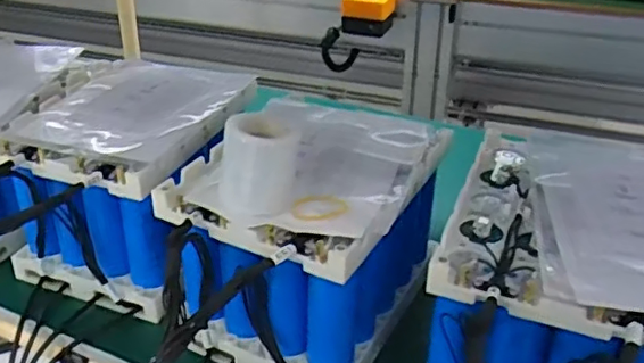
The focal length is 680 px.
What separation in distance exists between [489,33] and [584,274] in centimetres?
136.9

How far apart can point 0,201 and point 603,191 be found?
0.582 meters

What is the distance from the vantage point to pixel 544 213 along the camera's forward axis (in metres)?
0.519

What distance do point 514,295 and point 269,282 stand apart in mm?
186

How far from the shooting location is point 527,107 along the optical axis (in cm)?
182.6

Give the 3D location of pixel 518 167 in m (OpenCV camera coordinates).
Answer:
(0.166, -0.012, 0.591)

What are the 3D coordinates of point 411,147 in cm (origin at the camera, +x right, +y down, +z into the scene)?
(7.7, -3.0, 59.8)

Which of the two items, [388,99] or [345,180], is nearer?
[345,180]

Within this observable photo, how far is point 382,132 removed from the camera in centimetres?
62.0

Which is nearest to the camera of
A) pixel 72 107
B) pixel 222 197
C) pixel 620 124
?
pixel 222 197

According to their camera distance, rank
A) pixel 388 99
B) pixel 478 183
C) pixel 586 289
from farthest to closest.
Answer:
pixel 388 99 → pixel 478 183 → pixel 586 289

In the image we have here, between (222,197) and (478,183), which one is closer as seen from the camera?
(222,197)

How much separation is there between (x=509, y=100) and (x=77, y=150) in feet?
4.889

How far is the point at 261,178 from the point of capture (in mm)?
519

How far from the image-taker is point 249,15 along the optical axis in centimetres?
127.7

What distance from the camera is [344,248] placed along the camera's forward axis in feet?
1.571

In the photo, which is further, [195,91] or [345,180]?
[195,91]

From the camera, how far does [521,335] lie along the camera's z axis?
487mm

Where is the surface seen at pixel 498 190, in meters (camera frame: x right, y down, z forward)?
(0.145, 0.008, 0.569)

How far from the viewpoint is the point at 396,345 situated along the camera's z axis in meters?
0.615

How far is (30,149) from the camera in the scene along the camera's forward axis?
1.943 feet

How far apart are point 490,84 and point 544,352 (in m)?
1.448

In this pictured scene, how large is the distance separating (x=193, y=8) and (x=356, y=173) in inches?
33.87
